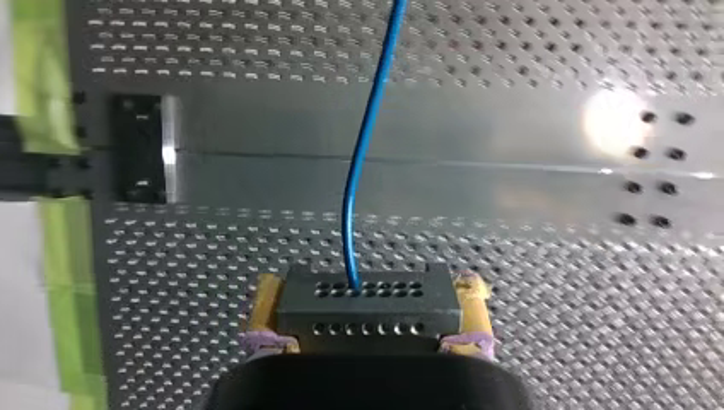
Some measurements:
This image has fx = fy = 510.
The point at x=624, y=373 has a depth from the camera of 50.2 centimeters.
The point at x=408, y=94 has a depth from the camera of 44.9 centimeters.
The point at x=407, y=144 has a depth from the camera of 46.0 centimeters.
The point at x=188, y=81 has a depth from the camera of 46.1 centimeters.
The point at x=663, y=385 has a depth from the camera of 50.3 centimeters.
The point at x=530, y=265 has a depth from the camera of 48.1 centimeters.
